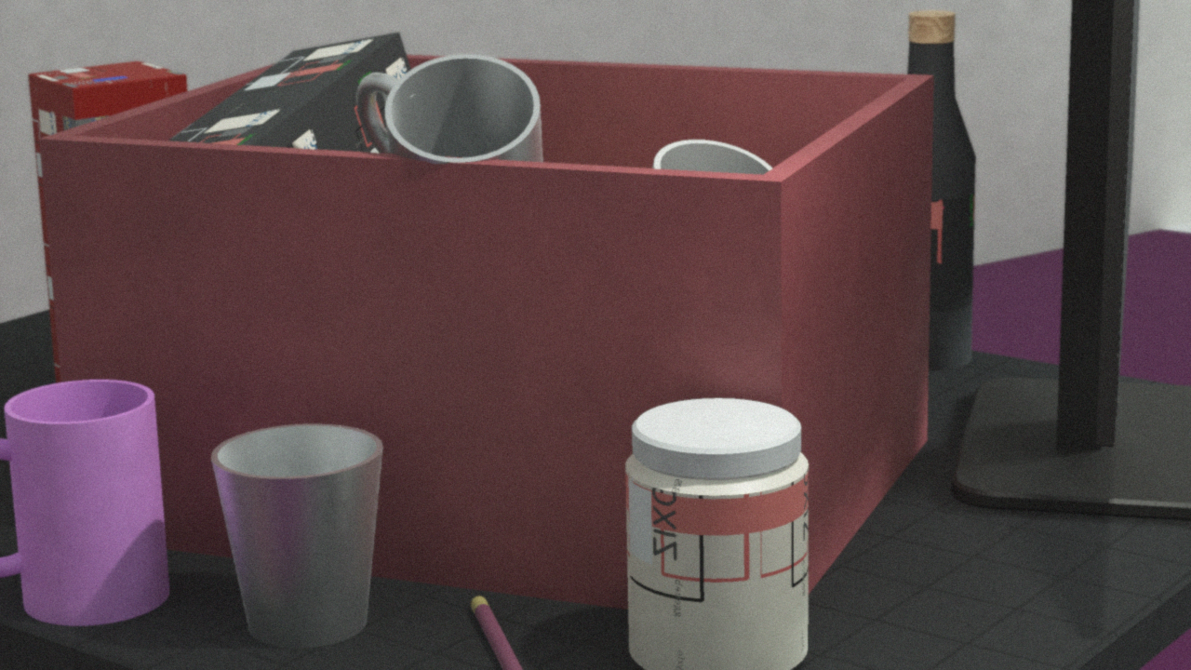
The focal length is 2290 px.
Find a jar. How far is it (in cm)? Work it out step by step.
Pixel: (717, 537)
Opposite edges: (627, 534), (808, 534)
Size in pixels = 808 - 627 = 181 px
True size ≈ 8.1 cm
Depth = focal length × true size / size in pixels = 2290 × 8.1 / 181 = 102.5 cm
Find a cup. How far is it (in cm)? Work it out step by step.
Pixel: (301, 529)
Opposite edges: (296, 424), (296, 647)
Size in pixels = 647 - 424 = 223 px
True size ≈ 11.2 cm
Depth = focal length × true size / size in pixels = 2290 × 11.2 / 223 = 115.0 cm
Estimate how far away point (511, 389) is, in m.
1.120
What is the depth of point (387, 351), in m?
1.140
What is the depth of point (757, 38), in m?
4.965
